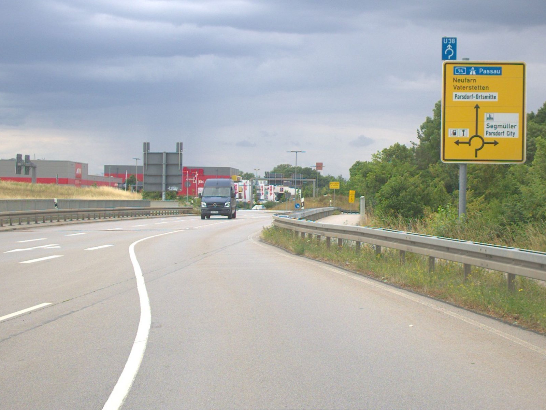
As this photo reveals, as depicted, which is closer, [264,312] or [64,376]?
[64,376]

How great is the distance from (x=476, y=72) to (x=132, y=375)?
23.9 m

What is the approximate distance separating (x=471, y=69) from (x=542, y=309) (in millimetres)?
19301

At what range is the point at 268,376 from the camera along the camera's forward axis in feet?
32.1

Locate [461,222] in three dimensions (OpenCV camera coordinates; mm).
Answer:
(5053, 472, 31254)

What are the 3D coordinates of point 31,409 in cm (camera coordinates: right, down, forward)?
(-169, 142, 820)

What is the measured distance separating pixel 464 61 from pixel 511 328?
788 inches

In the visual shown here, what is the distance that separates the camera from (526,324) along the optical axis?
13388 millimetres

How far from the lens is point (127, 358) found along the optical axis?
10676 mm

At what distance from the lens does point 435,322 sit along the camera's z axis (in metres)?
13.6

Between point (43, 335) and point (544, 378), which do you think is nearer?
point (544, 378)

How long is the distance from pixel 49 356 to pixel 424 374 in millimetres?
3481

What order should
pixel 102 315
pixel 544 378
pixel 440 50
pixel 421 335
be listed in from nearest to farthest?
pixel 544 378 < pixel 421 335 < pixel 102 315 < pixel 440 50

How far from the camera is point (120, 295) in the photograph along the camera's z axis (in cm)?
1717

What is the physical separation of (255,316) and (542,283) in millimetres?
4595

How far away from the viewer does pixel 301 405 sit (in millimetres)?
8386

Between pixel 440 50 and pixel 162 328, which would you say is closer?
pixel 162 328

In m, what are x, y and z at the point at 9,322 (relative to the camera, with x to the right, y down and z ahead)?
(-3.06, 1.36, 13.64)

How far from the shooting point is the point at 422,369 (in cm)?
1007

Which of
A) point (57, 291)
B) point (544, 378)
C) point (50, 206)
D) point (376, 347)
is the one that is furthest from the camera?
point (50, 206)

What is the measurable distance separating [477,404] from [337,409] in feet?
3.54

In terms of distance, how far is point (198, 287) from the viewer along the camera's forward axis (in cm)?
1862

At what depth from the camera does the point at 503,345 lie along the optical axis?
1159 cm
